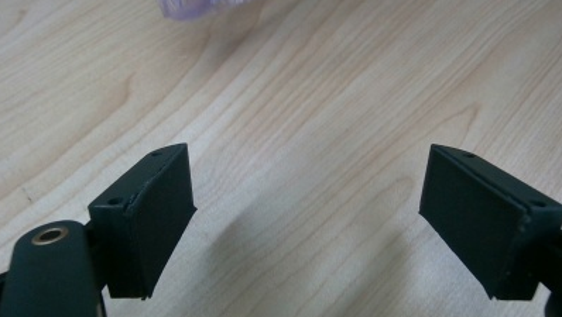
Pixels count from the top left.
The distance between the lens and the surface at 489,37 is 16 centimetres.
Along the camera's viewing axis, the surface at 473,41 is 16 centimetres out.
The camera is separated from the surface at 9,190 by 13 centimetres.
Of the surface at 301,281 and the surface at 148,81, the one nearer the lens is the surface at 301,281.
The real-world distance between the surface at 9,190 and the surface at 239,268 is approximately 11 centimetres.
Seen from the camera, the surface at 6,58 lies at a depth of 17 centimetres.
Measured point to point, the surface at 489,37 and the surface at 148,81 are 18 centimetres apart.
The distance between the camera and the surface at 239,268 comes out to 11 centimetres.
